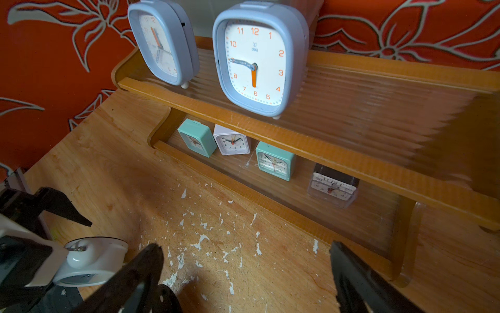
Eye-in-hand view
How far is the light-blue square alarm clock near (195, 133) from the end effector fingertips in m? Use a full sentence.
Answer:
Right now, the light-blue square alarm clock near (195, 133) is 0.263 meters from the gripper tips.
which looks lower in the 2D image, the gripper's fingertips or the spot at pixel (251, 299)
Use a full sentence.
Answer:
The spot at pixel (251, 299) is lower in the 2D image.
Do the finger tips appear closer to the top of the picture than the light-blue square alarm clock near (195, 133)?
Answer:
No.
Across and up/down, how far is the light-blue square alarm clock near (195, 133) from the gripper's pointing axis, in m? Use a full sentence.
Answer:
Aligning the claw with the light-blue square alarm clock near (195, 133) in gripper coordinates takes 0.095 meters left and 0.028 meters down.
